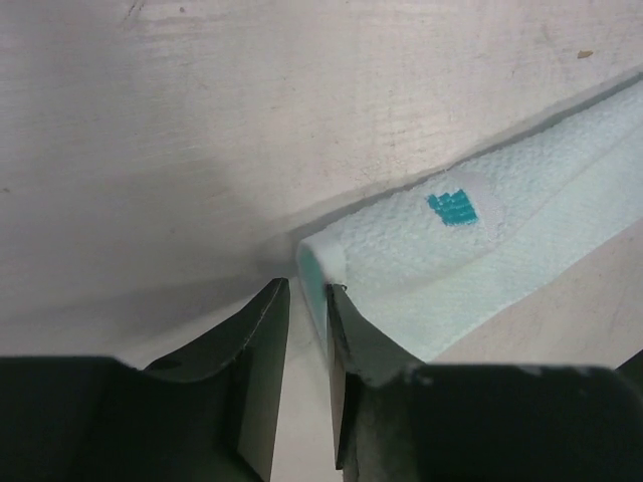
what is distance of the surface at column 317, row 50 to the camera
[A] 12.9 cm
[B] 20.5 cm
[A]
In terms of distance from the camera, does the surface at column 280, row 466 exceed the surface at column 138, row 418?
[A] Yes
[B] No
[A]
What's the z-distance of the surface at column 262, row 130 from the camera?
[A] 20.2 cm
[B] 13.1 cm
[B]
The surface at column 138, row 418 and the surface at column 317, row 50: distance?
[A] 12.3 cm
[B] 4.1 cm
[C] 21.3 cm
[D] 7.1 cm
[A]
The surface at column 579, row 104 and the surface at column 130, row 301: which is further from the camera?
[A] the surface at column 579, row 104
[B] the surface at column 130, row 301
[A]
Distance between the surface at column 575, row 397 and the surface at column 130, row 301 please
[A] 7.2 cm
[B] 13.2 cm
[B]
